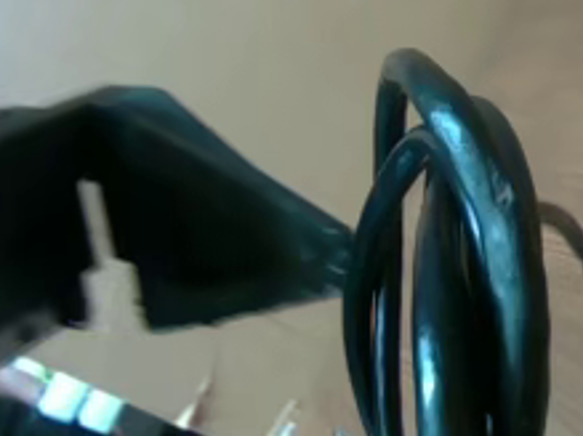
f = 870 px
Find the distance between pixel x=264, y=105 and the camera. Use cm.

102.1 cm.

Find the distance between pixel x=312, y=354 and the camera. Use cm.

104.1 cm.

Find the distance between pixel x=496, y=182 and the camera. Use cm.

8.9 cm.

Find the distance between pixel x=182, y=434 and the camera. Use cm.

103.6 cm.

Find the distance between pixel x=59, y=155 and the camera. Use cm.

22.8 cm.

Find the distance between pixel x=469, y=128 and the camera. Use cm.

9.4 cm.

